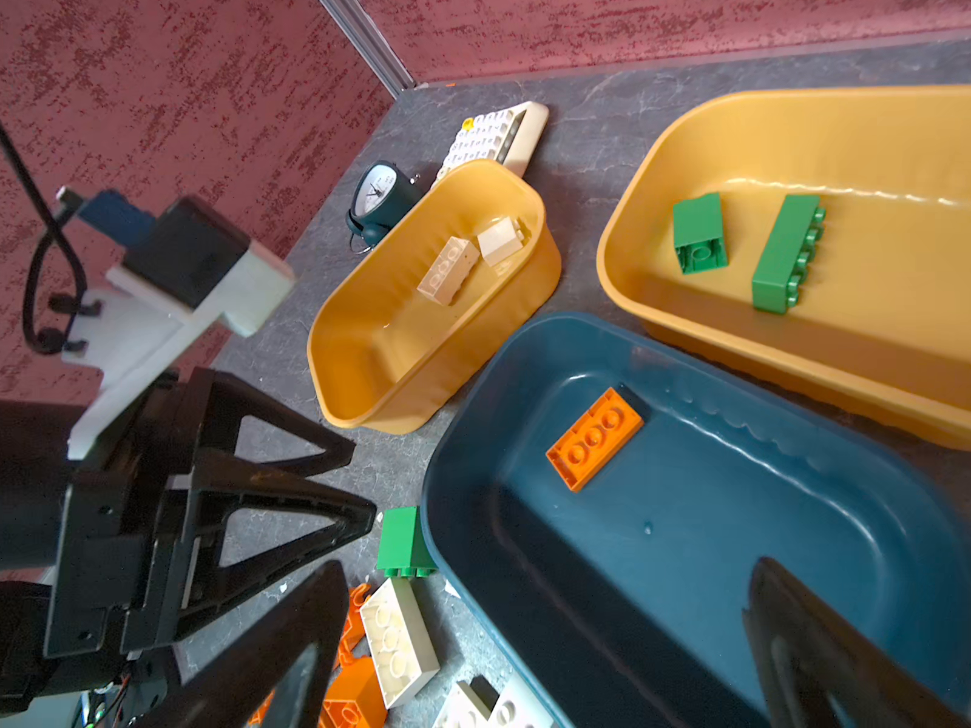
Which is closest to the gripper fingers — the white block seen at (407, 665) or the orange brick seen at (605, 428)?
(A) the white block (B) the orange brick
B
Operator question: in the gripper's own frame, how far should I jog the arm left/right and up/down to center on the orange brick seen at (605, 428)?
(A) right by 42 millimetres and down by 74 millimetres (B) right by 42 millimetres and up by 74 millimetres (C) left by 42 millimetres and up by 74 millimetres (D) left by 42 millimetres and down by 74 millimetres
A
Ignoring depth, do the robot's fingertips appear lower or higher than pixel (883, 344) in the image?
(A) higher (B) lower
B
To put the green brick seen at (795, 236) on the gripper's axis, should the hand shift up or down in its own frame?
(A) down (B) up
B
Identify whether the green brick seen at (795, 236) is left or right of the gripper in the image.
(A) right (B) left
A
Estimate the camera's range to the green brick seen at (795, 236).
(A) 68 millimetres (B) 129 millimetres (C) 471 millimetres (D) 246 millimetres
D
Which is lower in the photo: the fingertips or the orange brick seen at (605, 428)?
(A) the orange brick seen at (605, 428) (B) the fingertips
B
